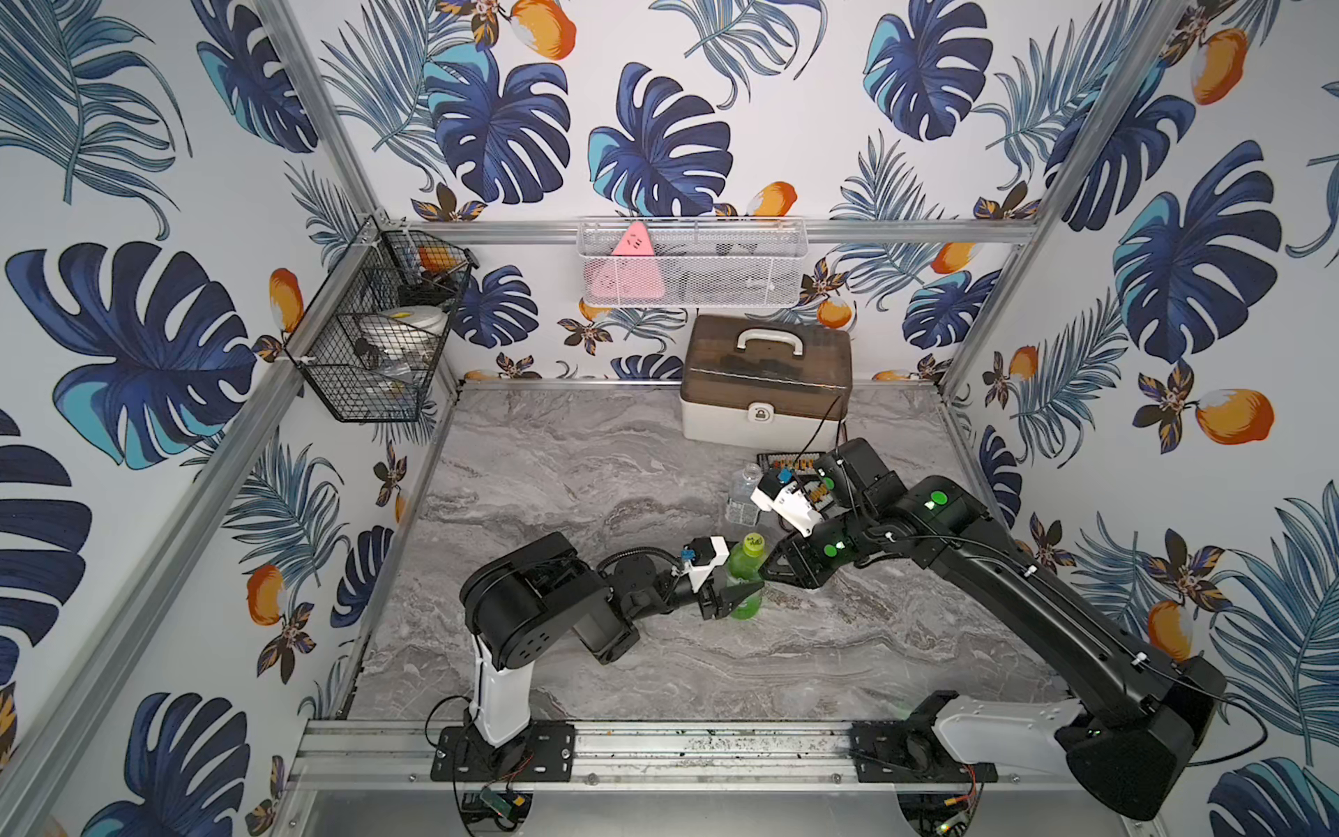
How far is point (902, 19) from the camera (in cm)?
72.5
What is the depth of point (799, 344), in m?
1.013
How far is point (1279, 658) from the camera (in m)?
0.568
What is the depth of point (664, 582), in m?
0.764
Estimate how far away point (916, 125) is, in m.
0.832
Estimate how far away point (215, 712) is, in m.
0.621
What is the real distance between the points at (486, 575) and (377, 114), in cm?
76.1
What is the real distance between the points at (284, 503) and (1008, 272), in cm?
130.3
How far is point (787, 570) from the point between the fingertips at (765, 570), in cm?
3.0
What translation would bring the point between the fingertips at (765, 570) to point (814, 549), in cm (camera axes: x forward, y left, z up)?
-8.9, -4.4, 4.8
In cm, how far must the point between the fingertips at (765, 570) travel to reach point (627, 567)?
18.9
